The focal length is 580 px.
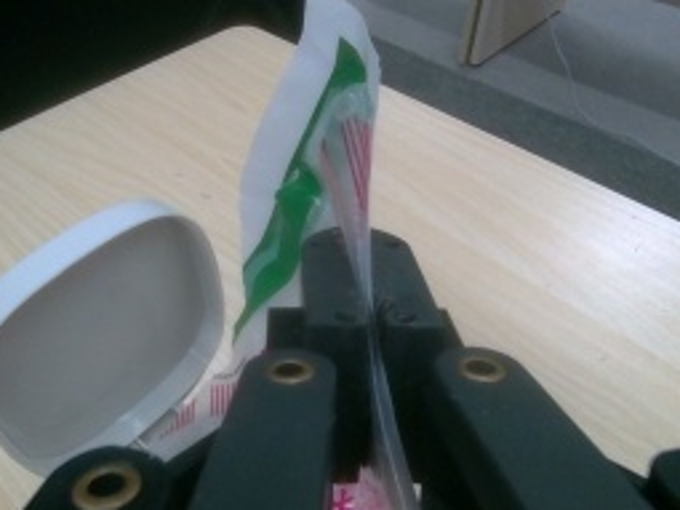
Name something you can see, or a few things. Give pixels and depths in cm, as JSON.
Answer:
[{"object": "open lid", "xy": [89, 321], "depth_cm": 15.1}]

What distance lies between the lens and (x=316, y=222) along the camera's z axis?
12.7 centimetres

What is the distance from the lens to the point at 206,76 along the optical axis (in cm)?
52.0

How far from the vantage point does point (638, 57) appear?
182.1cm

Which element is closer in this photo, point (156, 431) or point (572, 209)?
point (156, 431)

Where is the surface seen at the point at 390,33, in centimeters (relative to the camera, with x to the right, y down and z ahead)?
(16.4, -72.8, 189.7)

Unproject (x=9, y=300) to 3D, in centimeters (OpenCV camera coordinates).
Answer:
(-7.5, 1.0, 12.6)

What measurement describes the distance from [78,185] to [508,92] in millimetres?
1487

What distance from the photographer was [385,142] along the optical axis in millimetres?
461

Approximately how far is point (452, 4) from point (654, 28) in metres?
0.659

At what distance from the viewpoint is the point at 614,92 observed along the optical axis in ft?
5.546

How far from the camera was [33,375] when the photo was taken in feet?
0.465

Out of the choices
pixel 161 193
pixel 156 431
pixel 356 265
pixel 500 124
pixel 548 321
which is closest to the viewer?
pixel 356 265

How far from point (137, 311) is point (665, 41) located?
2.155 metres

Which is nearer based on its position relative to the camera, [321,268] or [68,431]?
[321,268]

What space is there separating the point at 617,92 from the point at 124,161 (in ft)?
5.329

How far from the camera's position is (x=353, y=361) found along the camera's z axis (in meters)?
0.083

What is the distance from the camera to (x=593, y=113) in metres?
1.614
